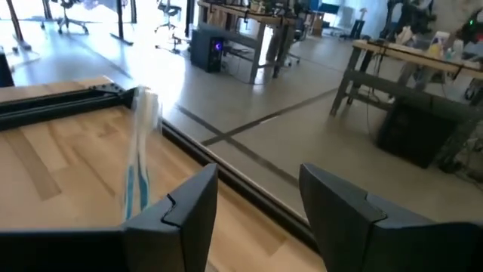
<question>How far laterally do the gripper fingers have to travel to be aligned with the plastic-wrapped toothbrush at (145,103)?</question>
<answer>Left by 8.9 cm.</answer>
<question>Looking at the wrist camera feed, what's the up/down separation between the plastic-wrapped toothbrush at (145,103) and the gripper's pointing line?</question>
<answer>Up by 0.8 cm.</answer>
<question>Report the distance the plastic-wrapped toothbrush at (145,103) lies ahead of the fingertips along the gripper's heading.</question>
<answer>10.1 cm.</answer>
